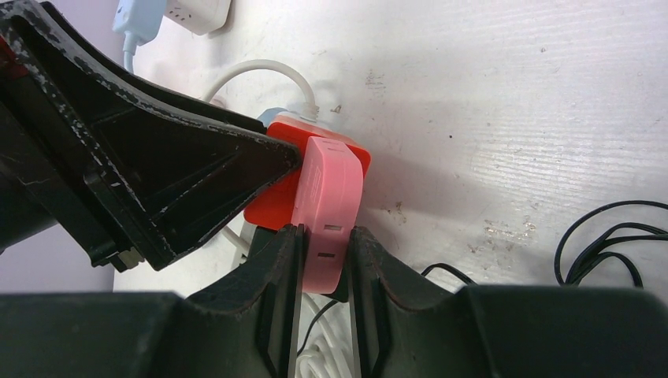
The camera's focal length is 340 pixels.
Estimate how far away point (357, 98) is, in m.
0.261
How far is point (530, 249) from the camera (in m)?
0.184
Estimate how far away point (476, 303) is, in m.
0.032
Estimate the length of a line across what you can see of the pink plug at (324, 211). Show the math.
Actual span: about 6.6 cm
Opposite edges: (309, 292), (339, 141)
Apparent span = sqrt((339 - 309)^2 + (292 - 141)^2) = 154 px
